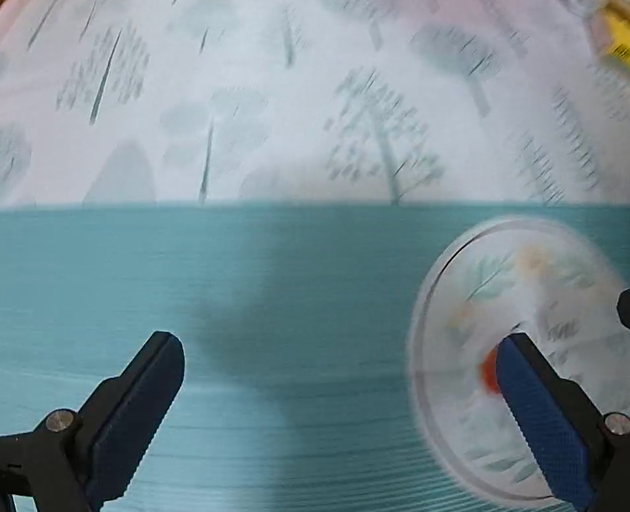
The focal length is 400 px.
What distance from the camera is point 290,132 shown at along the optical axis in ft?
0.891

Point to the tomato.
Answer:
[487,367]

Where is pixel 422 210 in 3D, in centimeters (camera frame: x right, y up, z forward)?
(7.1, 2.9, 25.7)

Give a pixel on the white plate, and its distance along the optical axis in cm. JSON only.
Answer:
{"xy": [475, 287], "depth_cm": 23.9}

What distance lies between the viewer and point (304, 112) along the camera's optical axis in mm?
280

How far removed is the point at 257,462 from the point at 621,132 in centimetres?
44.2

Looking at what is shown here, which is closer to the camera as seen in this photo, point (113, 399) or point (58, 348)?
point (113, 399)

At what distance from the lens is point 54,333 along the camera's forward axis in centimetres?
20.2

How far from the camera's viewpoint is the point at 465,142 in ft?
0.932

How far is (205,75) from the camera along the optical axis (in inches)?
11.30

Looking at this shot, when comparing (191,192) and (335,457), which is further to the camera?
(191,192)

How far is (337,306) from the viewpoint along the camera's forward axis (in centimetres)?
22.7

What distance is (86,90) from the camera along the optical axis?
273 mm

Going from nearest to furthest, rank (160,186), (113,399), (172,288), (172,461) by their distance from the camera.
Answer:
(113,399), (172,461), (172,288), (160,186)

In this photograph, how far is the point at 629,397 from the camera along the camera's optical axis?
21.5 cm

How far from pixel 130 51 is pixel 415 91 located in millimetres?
248

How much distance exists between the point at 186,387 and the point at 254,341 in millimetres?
46

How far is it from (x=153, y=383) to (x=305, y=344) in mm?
128

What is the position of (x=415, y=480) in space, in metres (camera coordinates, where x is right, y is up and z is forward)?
(0.053, -0.124, 0.192)
